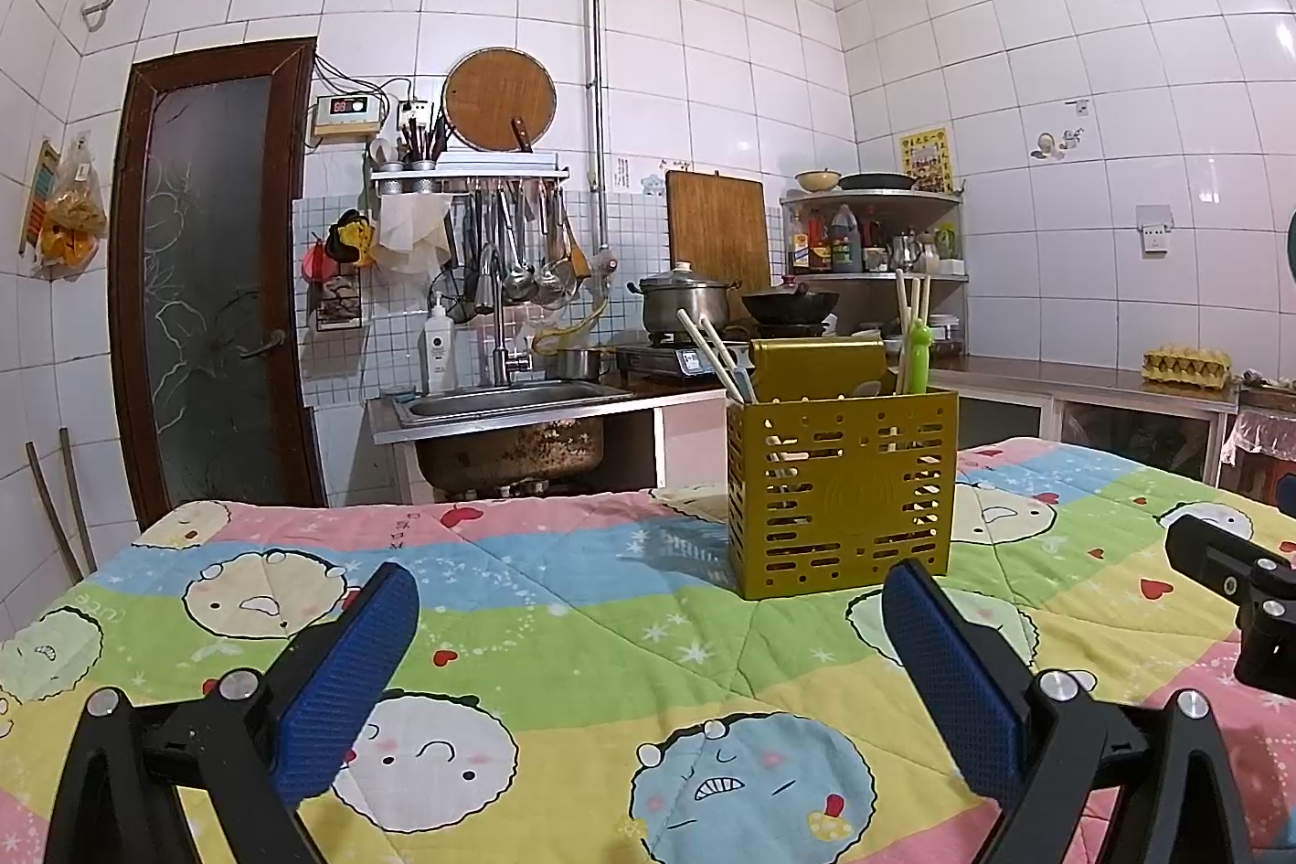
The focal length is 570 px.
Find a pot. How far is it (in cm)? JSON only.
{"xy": [674, 291], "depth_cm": 150.9}
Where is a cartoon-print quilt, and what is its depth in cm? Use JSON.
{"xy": [624, 786], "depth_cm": 19.3}
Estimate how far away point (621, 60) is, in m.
1.725
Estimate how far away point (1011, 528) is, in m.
0.384
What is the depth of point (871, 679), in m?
0.244
